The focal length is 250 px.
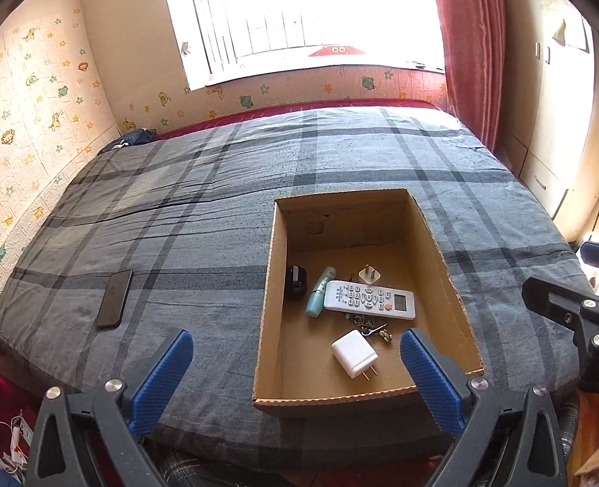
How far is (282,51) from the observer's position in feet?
4.903

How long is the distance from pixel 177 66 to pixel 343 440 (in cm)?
172.7

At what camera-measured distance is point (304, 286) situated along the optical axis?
37.4 cm

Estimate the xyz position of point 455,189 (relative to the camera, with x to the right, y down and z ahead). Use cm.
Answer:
(39.1, -14.0, 53.2)

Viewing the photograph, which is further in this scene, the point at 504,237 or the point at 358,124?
the point at 358,124

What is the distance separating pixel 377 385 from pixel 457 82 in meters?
1.443

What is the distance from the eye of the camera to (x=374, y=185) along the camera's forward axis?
0.577 metres

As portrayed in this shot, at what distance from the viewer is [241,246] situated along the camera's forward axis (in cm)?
49.1

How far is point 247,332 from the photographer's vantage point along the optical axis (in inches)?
13.87

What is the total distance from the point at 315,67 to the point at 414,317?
52.68 inches

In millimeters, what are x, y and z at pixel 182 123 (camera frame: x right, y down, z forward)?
(-745, -783, 1359)

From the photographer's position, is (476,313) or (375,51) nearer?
(476,313)

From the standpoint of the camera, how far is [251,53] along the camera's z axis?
1496 mm

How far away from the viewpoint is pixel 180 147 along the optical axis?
3.105ft

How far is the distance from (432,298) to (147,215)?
731 mm

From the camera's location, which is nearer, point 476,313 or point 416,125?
point 476,313

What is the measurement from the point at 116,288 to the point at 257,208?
38.0cm

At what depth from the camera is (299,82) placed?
119.7 cm

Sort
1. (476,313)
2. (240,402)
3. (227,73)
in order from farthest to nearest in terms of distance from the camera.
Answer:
1. (227,73)
2. (476,313)
3. (240,402)

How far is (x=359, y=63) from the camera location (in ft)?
3.580

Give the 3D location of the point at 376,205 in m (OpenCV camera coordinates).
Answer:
(0.125, -0.063, 0.392)

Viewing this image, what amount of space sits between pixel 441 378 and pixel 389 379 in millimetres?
248

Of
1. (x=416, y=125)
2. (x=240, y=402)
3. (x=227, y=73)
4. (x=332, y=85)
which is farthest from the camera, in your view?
(x=227, y=73)
